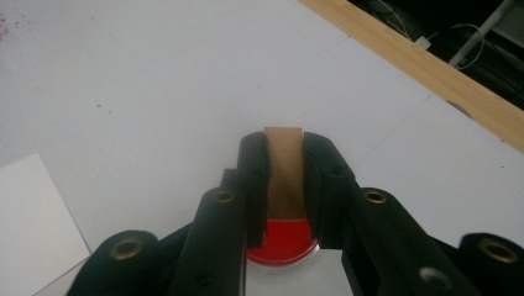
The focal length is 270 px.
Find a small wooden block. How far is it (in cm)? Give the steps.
Location: (286, 209)
Endpoints: (283, 127), (286, 218)
Size in pixels = sqrt((286 - 283)^2 + (218 - 127)^2) = 91 px
Actual size: about 3.5 cm
Depth = focal length * actual size / size in pixels = 270 * 3.5 / 91 = 10.4 cm
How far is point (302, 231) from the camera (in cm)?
18.5
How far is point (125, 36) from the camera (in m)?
0.292
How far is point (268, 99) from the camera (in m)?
0.265
